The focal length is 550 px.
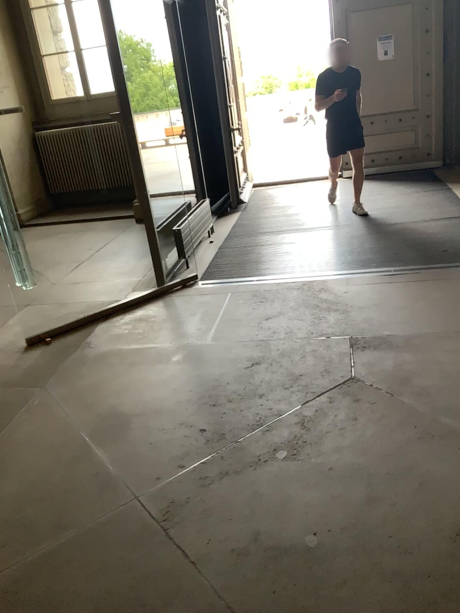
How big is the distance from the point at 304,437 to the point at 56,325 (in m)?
2.24

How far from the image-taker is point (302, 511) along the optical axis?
204cm

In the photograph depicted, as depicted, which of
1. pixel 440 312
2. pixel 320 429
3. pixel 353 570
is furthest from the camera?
pixel 440 312

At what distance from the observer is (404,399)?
2612 mm

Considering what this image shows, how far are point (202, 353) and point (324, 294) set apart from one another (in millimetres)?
1097

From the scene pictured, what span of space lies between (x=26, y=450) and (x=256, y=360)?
4.25 ft

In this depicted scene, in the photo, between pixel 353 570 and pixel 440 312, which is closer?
pixel 353 570

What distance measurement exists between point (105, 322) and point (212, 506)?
7.05ft

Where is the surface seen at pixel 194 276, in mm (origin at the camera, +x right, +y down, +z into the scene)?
(-300, -254, 4661)

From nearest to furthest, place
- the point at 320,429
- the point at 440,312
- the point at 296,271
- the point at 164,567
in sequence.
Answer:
1. the point at 164,567
2. the point at 320,429
3. the point at 440,312
4. the point at 296,271

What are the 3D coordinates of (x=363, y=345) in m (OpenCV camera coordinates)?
(0.77, 0.23, 3.15)

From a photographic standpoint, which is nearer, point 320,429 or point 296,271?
point 320,429

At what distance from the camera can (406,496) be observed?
204 cm

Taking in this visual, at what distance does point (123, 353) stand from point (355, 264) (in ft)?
6.74

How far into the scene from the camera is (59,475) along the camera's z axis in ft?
7.98

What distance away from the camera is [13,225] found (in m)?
3.71

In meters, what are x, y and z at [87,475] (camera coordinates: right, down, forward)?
(-0.62, 0.74, 2.41)

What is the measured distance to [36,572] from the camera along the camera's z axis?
1.95 metres

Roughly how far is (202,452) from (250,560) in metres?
0.65

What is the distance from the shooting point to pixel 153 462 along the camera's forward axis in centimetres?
243

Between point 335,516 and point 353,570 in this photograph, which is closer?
point 353,570

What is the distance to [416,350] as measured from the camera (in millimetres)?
3007

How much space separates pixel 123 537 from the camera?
80.5 inches
